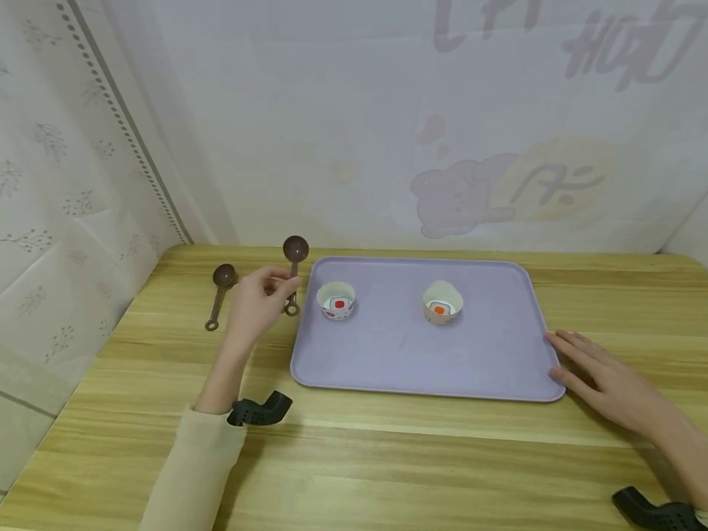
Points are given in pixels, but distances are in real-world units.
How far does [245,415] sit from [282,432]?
9.2 cm

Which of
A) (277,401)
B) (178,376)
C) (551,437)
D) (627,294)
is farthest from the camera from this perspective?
(627,294)

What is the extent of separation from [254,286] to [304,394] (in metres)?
0.18

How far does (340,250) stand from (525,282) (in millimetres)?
333

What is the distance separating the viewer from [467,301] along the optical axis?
1.892ft

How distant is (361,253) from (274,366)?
0.28 m

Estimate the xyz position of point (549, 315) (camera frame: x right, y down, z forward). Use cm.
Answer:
(30.9, 8.8, 55.1)

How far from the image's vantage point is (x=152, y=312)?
57.2cm

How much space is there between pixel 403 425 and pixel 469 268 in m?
0.32

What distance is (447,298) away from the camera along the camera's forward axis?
1.786ft

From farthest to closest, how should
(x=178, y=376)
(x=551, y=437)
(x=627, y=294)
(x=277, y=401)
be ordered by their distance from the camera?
(x=627, y=294) → (x=178, y=376) → (x=551, y=437) → (x=277, y=401)

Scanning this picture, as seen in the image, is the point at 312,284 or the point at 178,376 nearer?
the point at 178,376

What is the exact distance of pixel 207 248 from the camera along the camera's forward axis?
26.68 inches

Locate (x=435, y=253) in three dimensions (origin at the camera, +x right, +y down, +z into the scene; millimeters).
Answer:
(155, -24, 658)

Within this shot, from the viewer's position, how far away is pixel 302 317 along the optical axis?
1.829 ft

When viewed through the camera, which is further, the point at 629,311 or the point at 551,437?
the point at 629,311

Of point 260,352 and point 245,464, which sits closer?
point 245,464

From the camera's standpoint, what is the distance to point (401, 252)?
666 mm

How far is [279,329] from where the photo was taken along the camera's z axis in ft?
1.80

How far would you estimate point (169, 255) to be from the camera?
67.3 centimetres

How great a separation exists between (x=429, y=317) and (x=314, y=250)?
0.26m

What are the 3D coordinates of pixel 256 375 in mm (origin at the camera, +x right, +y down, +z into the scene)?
(-141, 177, 493)

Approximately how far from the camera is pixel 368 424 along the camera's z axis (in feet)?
1.46
